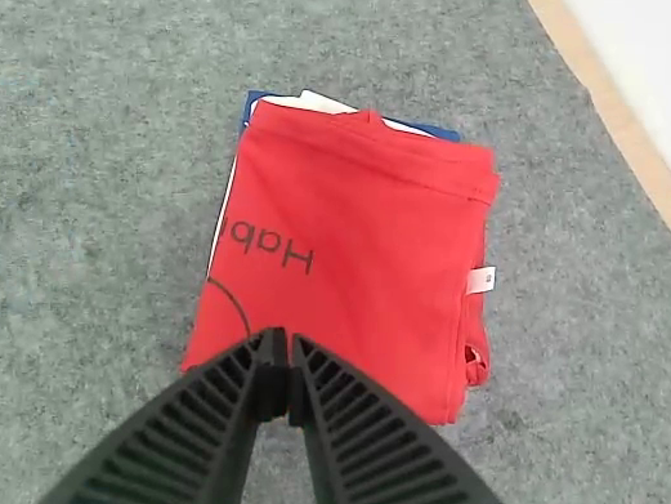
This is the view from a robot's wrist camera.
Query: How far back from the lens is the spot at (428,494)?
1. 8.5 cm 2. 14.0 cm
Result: 1
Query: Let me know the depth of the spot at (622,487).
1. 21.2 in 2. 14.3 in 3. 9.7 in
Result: 2
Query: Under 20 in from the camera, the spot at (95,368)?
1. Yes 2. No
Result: 1
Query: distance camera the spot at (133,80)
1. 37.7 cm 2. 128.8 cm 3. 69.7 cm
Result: 1
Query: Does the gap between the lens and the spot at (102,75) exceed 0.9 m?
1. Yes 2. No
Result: 2
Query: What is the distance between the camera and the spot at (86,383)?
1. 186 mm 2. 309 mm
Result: 2
